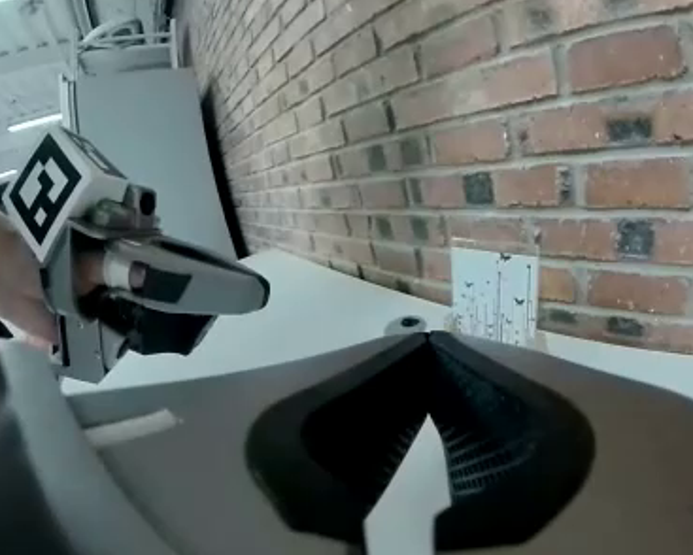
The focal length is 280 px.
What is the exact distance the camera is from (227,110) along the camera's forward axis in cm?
97.2

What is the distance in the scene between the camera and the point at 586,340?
0.809 feet

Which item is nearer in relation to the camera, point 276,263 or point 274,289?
point 274,289

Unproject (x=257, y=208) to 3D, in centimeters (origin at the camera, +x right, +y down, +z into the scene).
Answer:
(-32.2, -23.2, 102.5)

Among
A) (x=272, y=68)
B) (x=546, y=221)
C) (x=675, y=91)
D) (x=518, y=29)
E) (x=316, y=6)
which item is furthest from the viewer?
(x=272, y=68)

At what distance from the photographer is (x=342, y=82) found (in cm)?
41.0

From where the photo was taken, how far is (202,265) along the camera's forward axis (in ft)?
0.610

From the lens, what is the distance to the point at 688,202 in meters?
0.126

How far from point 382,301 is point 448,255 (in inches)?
5.82

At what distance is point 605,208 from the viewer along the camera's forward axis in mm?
192

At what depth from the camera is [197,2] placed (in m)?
1.031

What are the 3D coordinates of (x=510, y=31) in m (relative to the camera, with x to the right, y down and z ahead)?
(0.149, -0.238, 0.177)

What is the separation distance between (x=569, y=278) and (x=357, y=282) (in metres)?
0.397

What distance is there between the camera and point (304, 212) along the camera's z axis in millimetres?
714

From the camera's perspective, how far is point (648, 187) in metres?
0.150

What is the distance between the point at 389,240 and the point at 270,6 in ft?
2.047

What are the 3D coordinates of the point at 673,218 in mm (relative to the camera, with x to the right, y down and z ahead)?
(281, -32, 143)

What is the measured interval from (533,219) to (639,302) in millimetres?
150

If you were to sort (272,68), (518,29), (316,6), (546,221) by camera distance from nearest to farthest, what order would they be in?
1. (518,29)
2. (546,221)
3. (316,6)
4. (272,68)

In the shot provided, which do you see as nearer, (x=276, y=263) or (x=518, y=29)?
(x=518, y=29)

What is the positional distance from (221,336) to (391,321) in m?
0.311

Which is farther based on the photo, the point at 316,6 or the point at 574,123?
the point at 316,6

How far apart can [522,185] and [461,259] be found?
0.358ft
